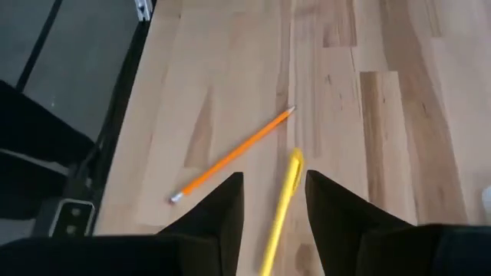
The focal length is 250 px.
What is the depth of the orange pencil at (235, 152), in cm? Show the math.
Actual size: about 18.5 cm
Endpoints: (171, 202), (293, 109)
Size in the image = sqrt((293 - 171)^2 + (202 - 109)^2) = 153 px
Depth = focal length * actual size / size in the image = 250 * 18.5 / 153 = 30.2 cm
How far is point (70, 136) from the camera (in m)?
0.341
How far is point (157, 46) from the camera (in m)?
0.383
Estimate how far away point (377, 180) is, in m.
0.264
